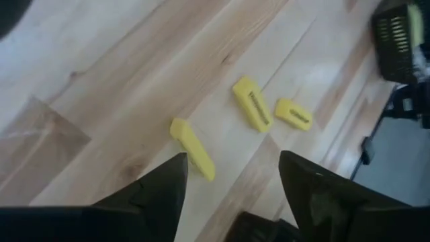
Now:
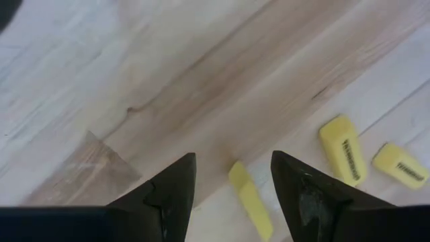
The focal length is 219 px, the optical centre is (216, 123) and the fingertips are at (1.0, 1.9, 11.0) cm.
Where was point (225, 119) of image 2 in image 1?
[159, 81]
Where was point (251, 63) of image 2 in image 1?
[173, 34]
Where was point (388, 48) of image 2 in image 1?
[262, 27]
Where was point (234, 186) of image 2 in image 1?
[177, 140]
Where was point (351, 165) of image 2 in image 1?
[260, 113]
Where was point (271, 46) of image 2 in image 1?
[185, 21]
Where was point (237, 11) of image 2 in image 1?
out of view
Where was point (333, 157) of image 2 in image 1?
[247, 109]
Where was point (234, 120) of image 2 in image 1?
[166, 82]
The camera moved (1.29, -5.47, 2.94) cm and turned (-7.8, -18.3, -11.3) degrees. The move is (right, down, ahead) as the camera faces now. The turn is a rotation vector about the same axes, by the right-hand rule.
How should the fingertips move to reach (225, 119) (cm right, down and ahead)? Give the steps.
In image 1: (159, 81)
Lens distortion: small
Without the rotation = (159, 81) rotated by (7.8, 18.3, 11.3) degrees = (241, 47)
Parallax in y = 47 − 119 = -72 px
Pixels from centre = 47 − 123 = -76 px
Depth = (focal length × move down − pixels from centre × move ahead) / parallax = (219 × (-5.47) − (-76) × 2.94) / (-72) = (-1197.93 − (-223.44)) / (-72) = -974.49 / (-72) = 13.5 cm
Right of the camera = (x − centre x) × depth / focal length = (225 − 216) × 13.5 / 219 = 0.6 cm
Down from the camera = (y − centre y) × depth / focal length = (119 − 123) × 13.5 / 219 = -0.2 cm
From the fingertips = (right, down, depth) − fingertips = (0.6, -0.2, 13.5) − (1.0, 1.9, 11.0) = (-0.4, -2.1, 2.5) cm
Would closing now pinch that exact spot? no
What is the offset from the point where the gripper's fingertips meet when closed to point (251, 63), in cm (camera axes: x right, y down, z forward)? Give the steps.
In image 1: (173, 34)
Lens distortion: small
Without the rotation = (173, 34) rotated by (7.8, 18.3, 11.3) degrees = (266, -3)
Parallax in y = -3 − 63 = -66 px
Pixels from centre = -3 − 123 = -126 px
Depth = (focal length × move down − pixels from centre × move ahead) / parallax = (219 × (-5.47) − (-126) × 2.94) / (-66) = (-1197.93 − (-370.44)) / (-66) = -827.49 / (-66) = 12.5 cm
Right of the camera = (x − centre x) × depth / focal length = (251 − 216) × 12.5 / 219 = 2.0 cm
Down from the camera = (y − centre y) × depth / focal length = (63 − 123) × 12.5 / 219 = -3.4 cm
From the fingertips = (right, down, depth) − fingertips = (2.0, -3.4, 12.5) − (1.0, 1.9, 11.0) = (1.0, -5.3, 1.5) cm
Would closing now pinch that exact spot? no
